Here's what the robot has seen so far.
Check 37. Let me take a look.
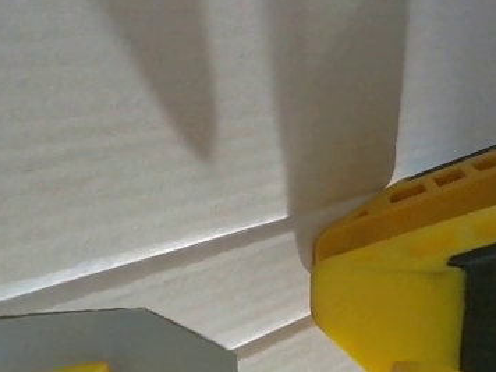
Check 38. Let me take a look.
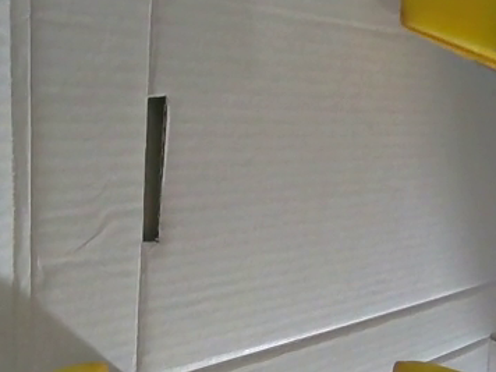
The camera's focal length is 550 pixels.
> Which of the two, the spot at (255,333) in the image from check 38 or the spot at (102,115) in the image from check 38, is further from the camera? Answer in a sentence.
The more distant is the spot at (255,333) in the image from check 38.
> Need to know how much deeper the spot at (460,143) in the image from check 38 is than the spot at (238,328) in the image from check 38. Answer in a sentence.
The gap is 5.8 cm.
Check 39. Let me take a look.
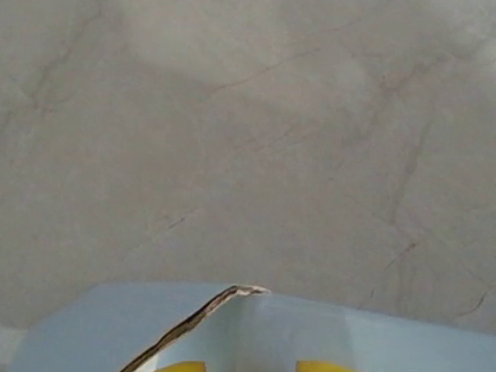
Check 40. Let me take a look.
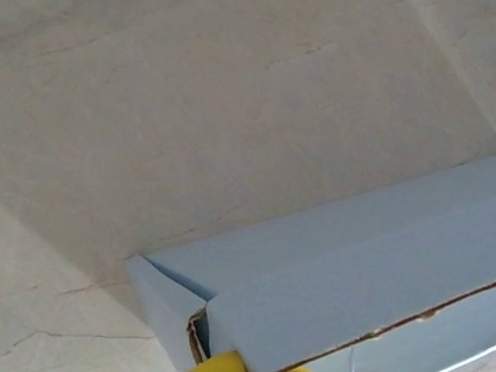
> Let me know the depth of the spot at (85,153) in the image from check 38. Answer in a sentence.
It's 14.2 cm away.
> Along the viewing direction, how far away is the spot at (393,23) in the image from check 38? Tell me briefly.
Looks like 20.3 cm.
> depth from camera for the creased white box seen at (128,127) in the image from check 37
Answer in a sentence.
I'd estimate 10.5 cm.
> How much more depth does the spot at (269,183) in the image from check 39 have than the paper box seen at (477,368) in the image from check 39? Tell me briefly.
12.5 cm.
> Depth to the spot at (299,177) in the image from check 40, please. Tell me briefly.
25.4 cm from the camera.
